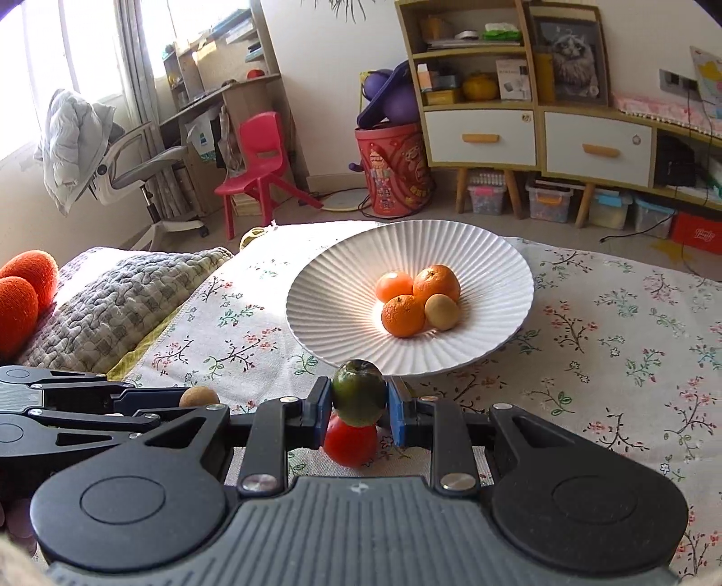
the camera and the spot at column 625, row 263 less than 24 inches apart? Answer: Yep.
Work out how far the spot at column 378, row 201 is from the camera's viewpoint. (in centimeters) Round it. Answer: 126 centimeters.
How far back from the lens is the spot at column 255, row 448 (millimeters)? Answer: 68 millimeters.
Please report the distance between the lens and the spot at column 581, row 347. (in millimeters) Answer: 227 millimeters.
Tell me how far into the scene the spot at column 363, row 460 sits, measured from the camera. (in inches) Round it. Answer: 8 inches.
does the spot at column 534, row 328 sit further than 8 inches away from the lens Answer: Yep.
